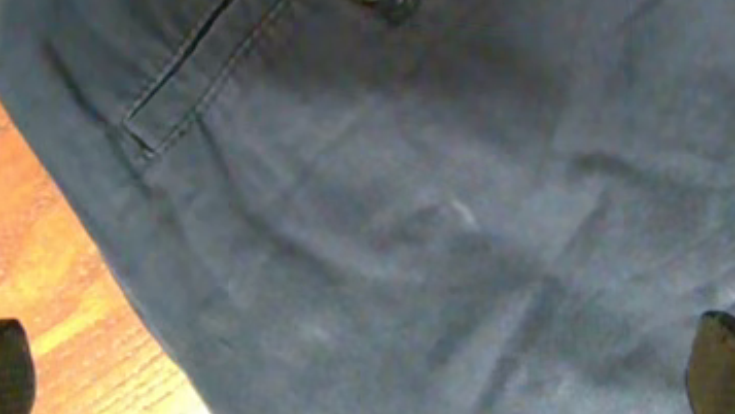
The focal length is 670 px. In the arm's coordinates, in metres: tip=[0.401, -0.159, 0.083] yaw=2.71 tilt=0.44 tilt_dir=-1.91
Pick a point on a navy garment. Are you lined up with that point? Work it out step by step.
Navy garment: pixel (427, 192)
Spot straight below the gripper: (367, 270)
Gap right in the picture ≈ 0.015 m
Gap up in the picture ≈ 0.019 m
Picture right, in the arm's axes = (cos(yaw), sin(yaw)) = (cos(2.71), sin(2.71)) = (-0.908, 0.418)
Picture up, in the arm's axes = (-sin(yaw), cos(yaw)) = (-0.418, -0.908)
Move = gap right · picture right + gap up · picture up = 0.015 · (-0.908, 0.418) + 0.019 · (-0.418, -0.908) = (-0.022, -0.011) m
Target = tip + move = (0.401, -0.159) + (-0.022, -0.011) = (0.379, -0.170) m
Distance to move = √((-0.022)² + (-0.011)²) = 0.025 m
Lined up (within 0.02 m)? 0.025 ≥ 0.02, so no
